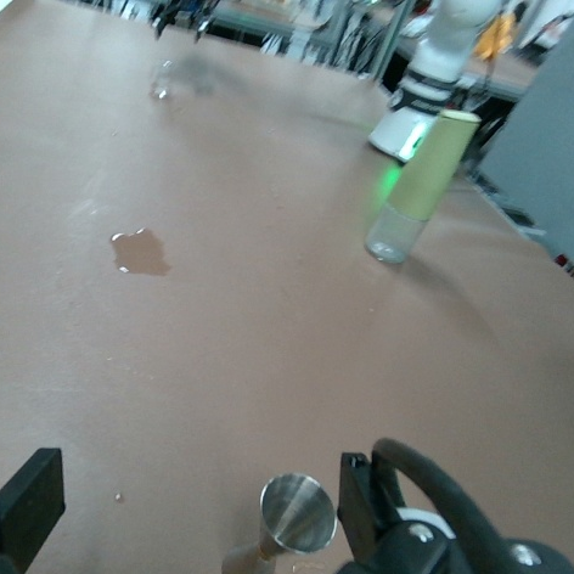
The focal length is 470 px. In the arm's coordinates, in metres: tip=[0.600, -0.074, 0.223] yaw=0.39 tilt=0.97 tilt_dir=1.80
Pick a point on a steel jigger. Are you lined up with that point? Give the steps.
Steel jigger: pixel (294, 517)
Where the gripper would land if lowered straight down: below the image
Gap right in the image ≈ 0.083 m
Gap up in the image ≈ 0.052 m
Image right, in the arm's axes = (cos(yaw), sin(yaw)) = (cos(0.39), sin(0.39)) = (0.925, 0.380)
Image up, in the arm's axes = (-sin(yaw), cos(yaw)) = (-0.380, 0.925)
Move = gap right × image right + gap up × image up = 0.083 × (0.925, 0.380) + 0.052 × (-0.380, 0.925) = (0.057, 0.080) m
New position = tip + move = (0.600, -0.074) + (0.057, 0.080) = (0.657, 0.006) m
Distance to move = √(0.057² + 0.080²) = 0.098 m
Lined up (within 0.02 m)? 0.098 ≥ 0.02, so no
